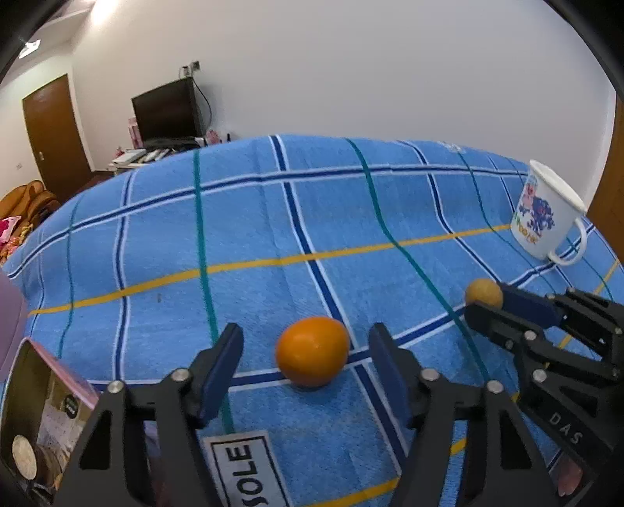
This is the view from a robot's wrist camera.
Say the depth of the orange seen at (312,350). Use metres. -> 0.109 m.
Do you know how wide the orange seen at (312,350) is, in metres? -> 0.039 m.
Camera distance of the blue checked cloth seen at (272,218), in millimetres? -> 190 mm.
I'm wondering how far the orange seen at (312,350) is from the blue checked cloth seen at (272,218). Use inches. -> 4.6 in.
